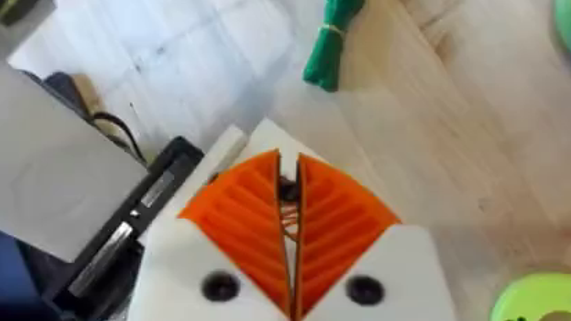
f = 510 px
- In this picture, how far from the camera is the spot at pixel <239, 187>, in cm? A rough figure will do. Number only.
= 15
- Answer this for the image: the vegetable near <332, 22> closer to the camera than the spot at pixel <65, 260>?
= Nope.
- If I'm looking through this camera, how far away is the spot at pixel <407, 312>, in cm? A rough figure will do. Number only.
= 11
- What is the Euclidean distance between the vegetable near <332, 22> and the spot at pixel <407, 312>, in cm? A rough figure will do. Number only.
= 34
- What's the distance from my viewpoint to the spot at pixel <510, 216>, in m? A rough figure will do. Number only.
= 0.39
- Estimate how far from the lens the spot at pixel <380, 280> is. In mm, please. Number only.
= 120
